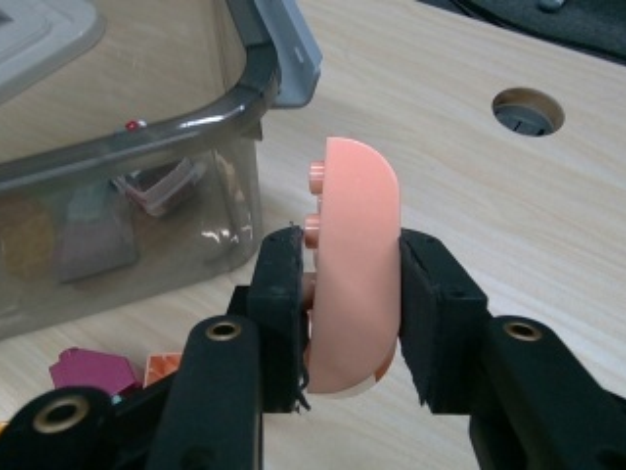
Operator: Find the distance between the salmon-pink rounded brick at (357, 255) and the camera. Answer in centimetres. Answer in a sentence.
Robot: From the look of it, the salmon-pink rounded brick at (357, 255) is 10.3 centimeters from the camera.
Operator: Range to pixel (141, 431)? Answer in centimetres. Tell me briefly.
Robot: The z-distance from the camera to pixel (141, 431) is 6.4 centimeters.
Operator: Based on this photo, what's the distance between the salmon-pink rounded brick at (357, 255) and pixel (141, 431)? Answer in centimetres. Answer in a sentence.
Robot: The Euclidean distance from the salmon-pink rounded brick at (357, 255) to pixel (141, 431) measures 5.9 centimeters.
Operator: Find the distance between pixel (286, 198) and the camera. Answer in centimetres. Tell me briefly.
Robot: The picture puts pixel (286, 198) at a depth of 27.2 centimeters.
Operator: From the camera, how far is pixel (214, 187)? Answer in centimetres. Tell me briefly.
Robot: Measured from the camera, pixel (214, 187) is 17.0 centimeters away.
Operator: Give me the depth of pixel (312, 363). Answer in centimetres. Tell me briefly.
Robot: The z-distance from the camera to pixel (312, 363) is 9.5 centimeters.
